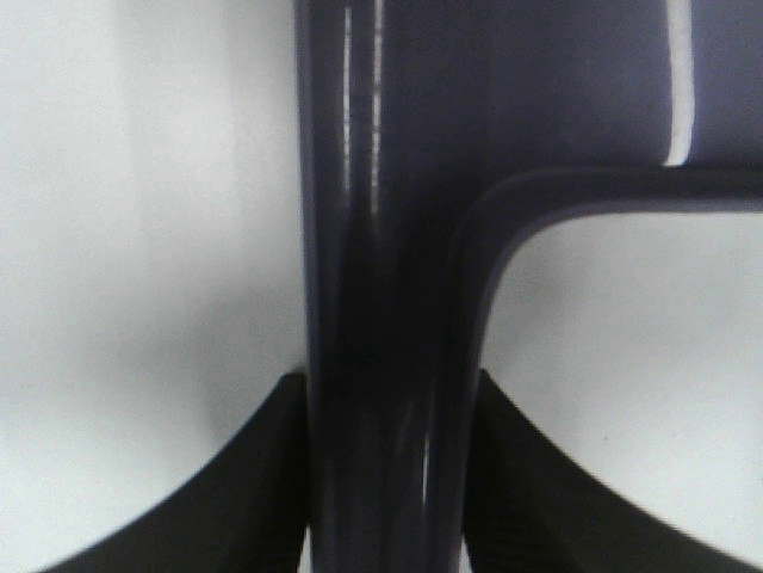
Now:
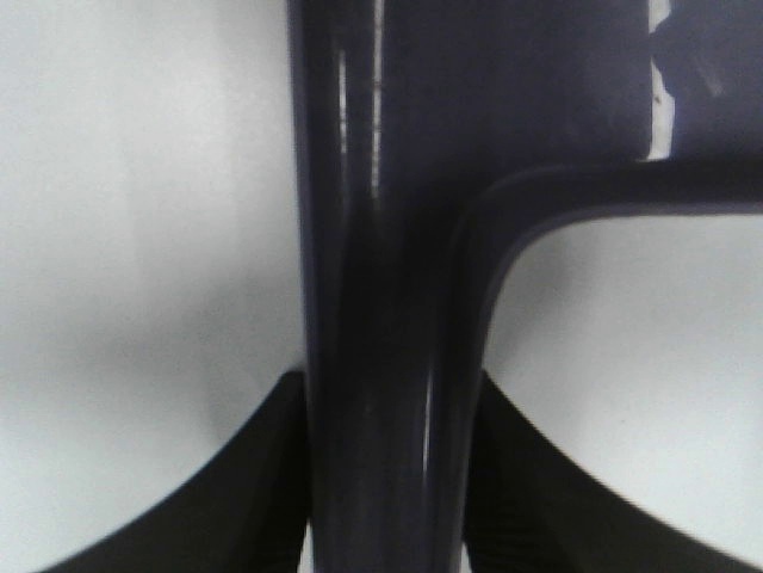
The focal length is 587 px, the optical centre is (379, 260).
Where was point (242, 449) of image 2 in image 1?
on the gripper
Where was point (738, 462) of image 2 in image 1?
out of view
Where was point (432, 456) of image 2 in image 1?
moved
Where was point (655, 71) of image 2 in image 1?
out of view
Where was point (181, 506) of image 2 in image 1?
on the gripper
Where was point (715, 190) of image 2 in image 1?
out of view
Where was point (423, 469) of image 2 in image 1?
moved
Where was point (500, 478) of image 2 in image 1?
on the gripper
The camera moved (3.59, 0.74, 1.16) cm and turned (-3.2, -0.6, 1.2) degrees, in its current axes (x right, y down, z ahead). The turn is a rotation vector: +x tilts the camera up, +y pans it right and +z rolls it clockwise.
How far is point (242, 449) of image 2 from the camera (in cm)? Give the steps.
In image 1: it moves with the camera, so can't triangulate
Depth ≈ 8.7 cm
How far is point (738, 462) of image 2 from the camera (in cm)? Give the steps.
In image 1: out of view, so can't triangulate
Depth ≈ 13.8 cm
